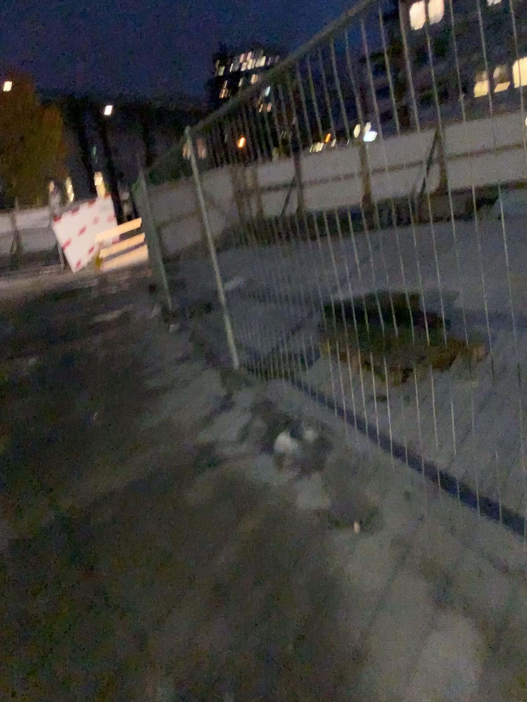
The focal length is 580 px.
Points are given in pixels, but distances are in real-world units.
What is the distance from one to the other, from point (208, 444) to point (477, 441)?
1.69 metres

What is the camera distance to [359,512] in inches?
105

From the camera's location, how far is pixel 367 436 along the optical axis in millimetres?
2639

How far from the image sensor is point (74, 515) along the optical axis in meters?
3.21

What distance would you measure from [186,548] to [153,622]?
0.47 meters

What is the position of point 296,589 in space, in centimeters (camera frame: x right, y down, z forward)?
(13, 95, 224)

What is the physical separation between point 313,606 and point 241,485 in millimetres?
1097

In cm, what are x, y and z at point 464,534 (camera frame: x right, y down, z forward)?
(78, 74, 224)

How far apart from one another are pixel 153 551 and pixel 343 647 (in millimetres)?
1093

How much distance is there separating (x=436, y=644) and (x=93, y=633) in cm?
126

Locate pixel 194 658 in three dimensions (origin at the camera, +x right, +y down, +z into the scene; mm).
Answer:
(-231, 1080, 1998)

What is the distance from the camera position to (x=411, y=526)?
2.45m

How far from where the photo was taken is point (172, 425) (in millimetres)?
4324

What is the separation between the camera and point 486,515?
2.43m

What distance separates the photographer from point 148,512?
121 inches

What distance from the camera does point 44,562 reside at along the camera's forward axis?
2789 mm

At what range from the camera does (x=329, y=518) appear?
2672 millimetres

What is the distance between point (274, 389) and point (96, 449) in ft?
4.55
